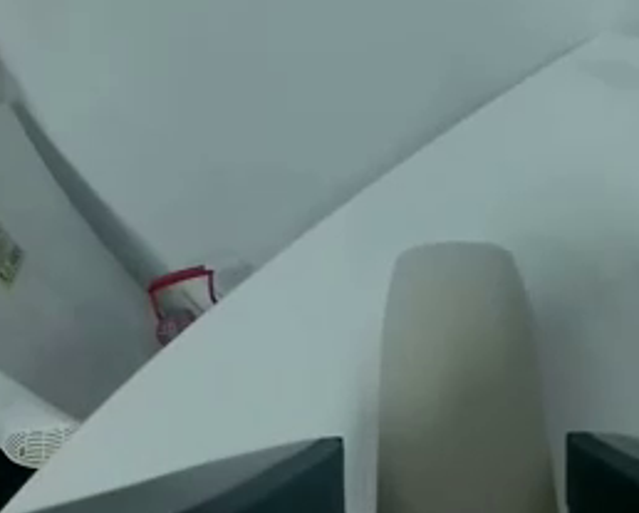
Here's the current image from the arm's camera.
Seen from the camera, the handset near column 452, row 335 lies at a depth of 96 mm.
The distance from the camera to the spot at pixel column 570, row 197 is 182 mm.
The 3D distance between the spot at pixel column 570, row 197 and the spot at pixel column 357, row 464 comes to 182 mm.
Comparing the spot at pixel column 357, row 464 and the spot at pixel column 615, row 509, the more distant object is the spot at pixel column 357, row 464.
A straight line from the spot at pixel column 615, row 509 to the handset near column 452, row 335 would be 58 mm long.
